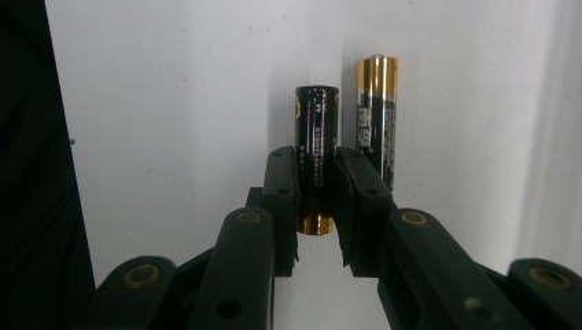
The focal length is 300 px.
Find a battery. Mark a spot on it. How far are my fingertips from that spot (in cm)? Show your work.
Where the fingertips would meet: at (314, 182), depth ≈ 11.2 cm
Battery: at (379, 66), depth ≈ 10.2 cm
Forward = object depth - fingertip depth = 10.2 - 11.2 = -1.0 cm
Right of the fingertips ≈ 2.2 cm
Down from the fingertips ≈ -4.0 cm
Total distance = sqrt(forward^2 + right^2 + down^2) = sqrt((-1.0)^2 + 2.2^2 + (-4.0)^2) = 4.7 cm
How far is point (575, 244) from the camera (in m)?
0.135
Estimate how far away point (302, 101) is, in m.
0.088
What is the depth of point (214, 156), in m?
0.117
